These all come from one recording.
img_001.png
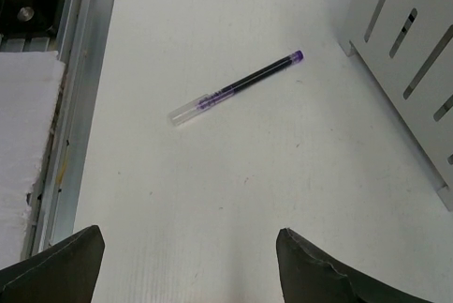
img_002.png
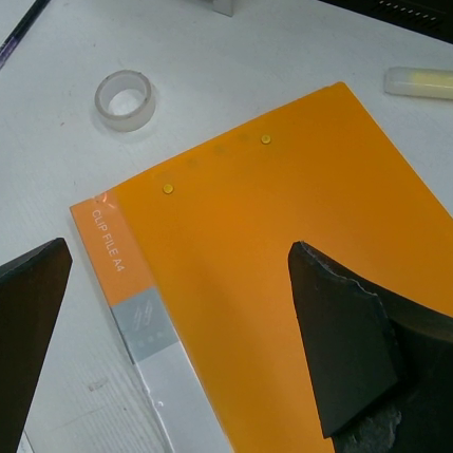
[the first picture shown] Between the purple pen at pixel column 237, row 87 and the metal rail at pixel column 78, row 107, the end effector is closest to the purple pen.
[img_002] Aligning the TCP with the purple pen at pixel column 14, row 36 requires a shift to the left.
